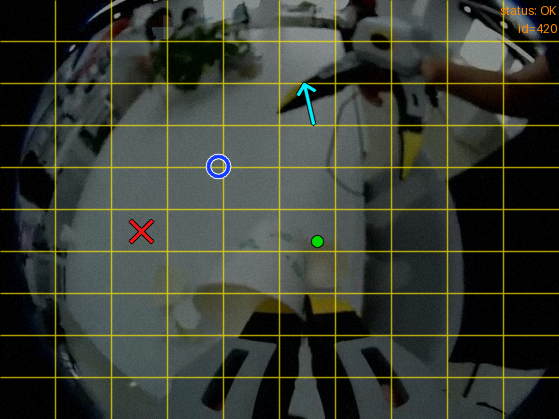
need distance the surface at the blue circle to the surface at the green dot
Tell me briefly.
It comes to 22.5 cm.
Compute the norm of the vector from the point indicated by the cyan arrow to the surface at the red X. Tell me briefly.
They're about 38.0 cm apart.
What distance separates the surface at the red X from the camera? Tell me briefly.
I'd say 27.5 cm.
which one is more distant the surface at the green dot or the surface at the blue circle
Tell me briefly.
The surface at the blue circle is further.
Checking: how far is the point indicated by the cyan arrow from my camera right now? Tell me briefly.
It's about 18.7 cm away.
